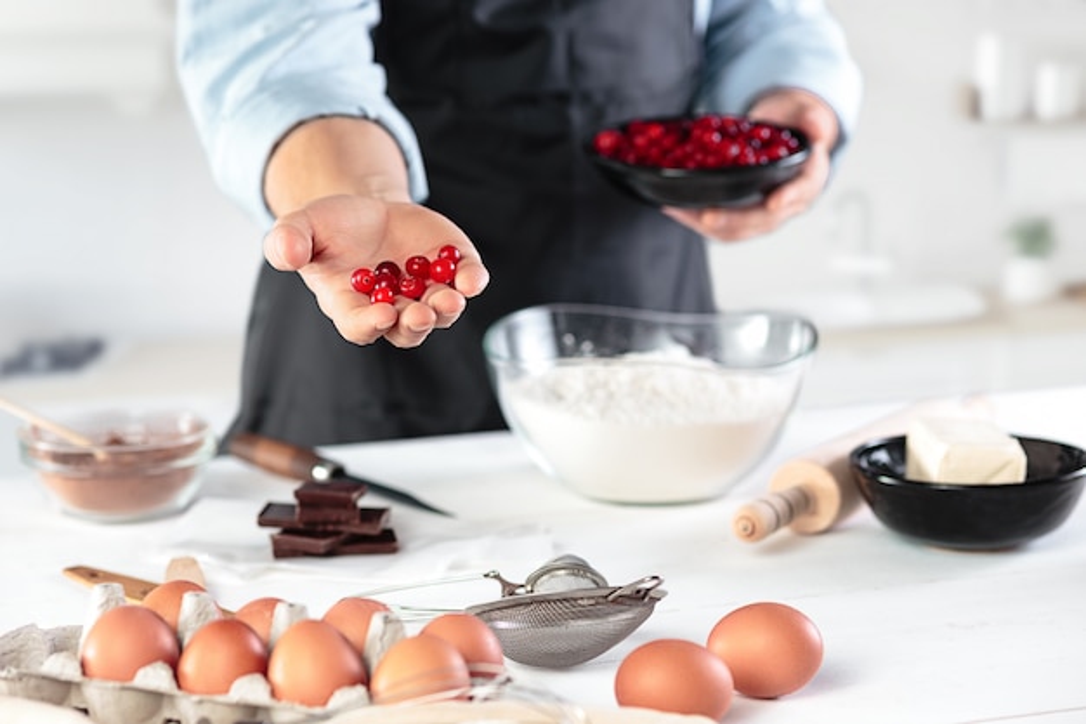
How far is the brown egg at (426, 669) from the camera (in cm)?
97.7
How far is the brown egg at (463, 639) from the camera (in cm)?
102.7
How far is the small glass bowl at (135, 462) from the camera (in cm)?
140.0
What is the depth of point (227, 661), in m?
1.00
